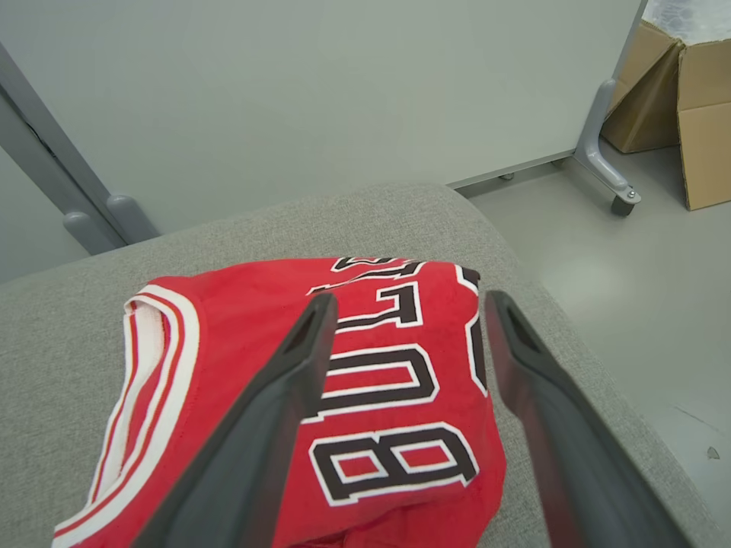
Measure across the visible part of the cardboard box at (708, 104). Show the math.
Physical size: about 34.9 cm
Endpoints: (702, 206), (712, 43)
Apparent size = sqrt((712 - 702)^2 + (206 - 43)^2) = 163 px
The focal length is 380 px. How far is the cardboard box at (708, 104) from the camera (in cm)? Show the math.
Depth = focal length * physical size / apparent size = 380 * 34.9 / 163 = 81.4 cm
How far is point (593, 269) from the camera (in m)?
0.766
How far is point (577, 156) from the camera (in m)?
0.883
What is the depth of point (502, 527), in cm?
18.9
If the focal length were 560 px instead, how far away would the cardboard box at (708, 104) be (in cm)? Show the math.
Depth = focal length * physical size / apparent size = 560 * 34.9 / 163 = 119.9 cm
